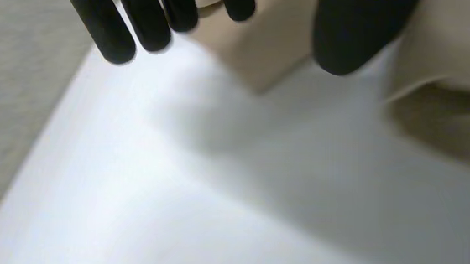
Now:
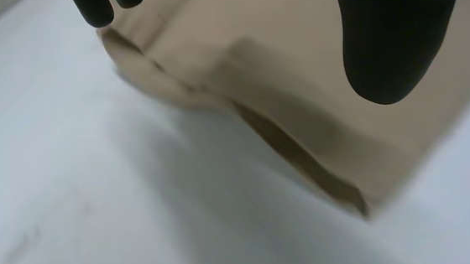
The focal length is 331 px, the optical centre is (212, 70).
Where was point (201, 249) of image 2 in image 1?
out of view
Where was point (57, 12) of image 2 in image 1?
[126, 90]
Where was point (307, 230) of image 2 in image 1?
out of view
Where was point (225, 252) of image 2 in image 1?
out of view
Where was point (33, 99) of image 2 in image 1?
out of view
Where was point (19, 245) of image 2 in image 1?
out of view
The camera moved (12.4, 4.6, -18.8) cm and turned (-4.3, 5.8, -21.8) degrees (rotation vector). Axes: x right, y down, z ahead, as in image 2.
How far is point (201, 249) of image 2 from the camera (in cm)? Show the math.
Match in image 1: out of view, so can't triangulate
Depth by eye ≈ 16.5 cm
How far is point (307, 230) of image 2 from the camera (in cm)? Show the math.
Match in image 1: out of view, so can't triangulate
Depth by eye ≈ 15.4 cm
